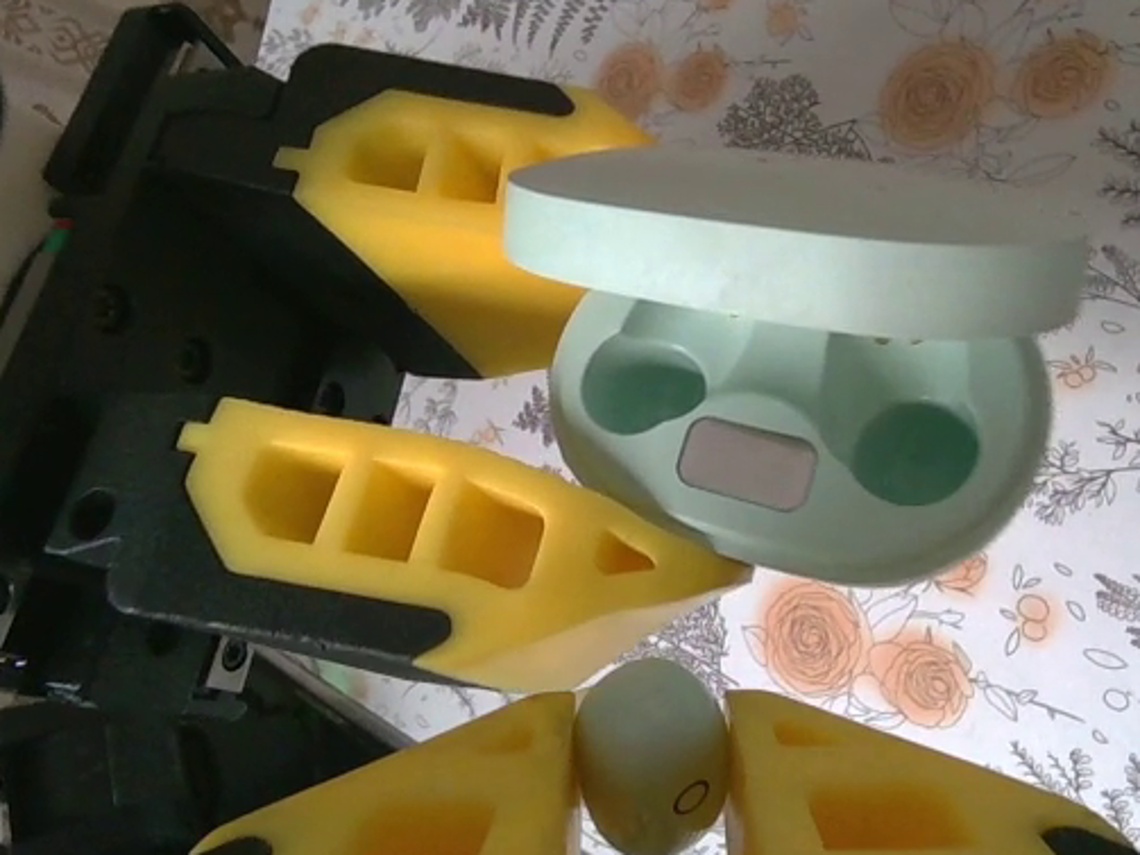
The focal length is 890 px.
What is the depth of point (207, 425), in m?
0.102
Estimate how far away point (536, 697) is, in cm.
8.8
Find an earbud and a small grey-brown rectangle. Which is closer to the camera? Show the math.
Earbud: pixel (649, 756), depth ≈ 8.0 cm
Small grey-brown rectangle: pixel (730, 456), depth ≈ 10.0 cm
Depths: 8.0 < 10.0
Closer: earbud
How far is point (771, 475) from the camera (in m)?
0.098
